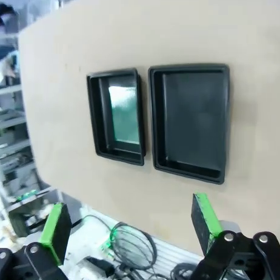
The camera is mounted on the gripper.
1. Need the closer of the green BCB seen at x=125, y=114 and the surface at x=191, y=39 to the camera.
the surface at x=191, y=39
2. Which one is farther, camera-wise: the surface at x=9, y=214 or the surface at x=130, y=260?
the surface at x=9, y=214
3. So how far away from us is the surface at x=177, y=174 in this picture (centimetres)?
~38.6 cm
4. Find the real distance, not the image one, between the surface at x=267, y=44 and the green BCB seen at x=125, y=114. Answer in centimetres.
~30.6 cm
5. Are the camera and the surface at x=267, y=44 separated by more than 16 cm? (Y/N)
Y
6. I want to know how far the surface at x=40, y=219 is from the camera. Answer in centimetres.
~281.5 cm
